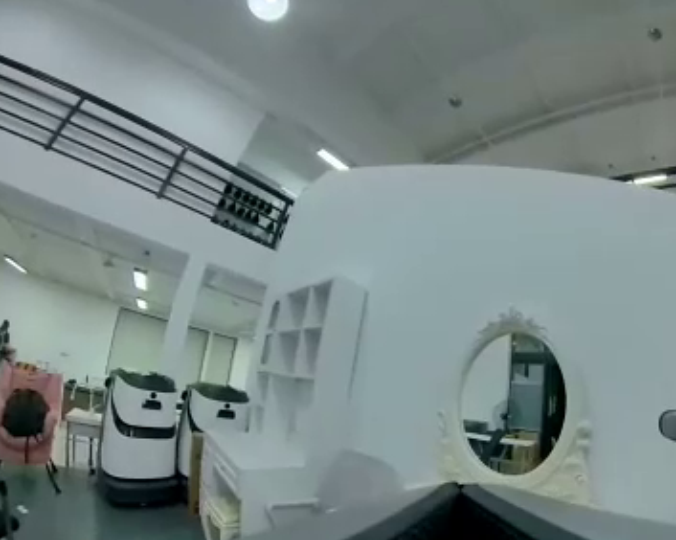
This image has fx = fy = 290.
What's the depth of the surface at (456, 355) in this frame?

1150 mm

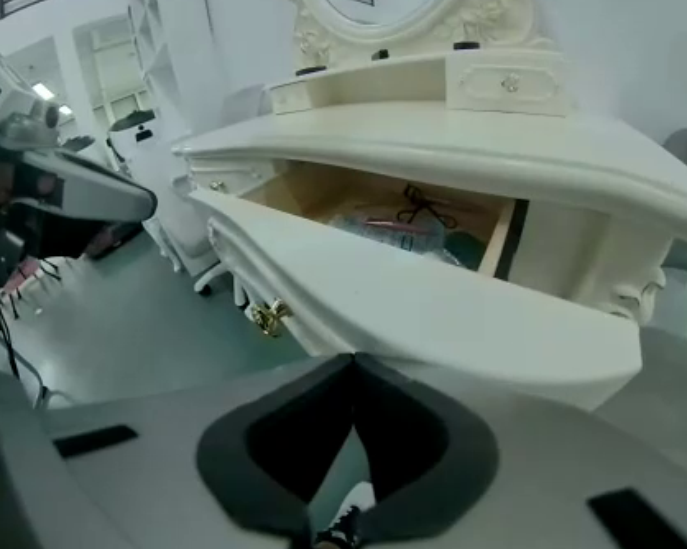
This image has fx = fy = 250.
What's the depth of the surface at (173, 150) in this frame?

566 mm

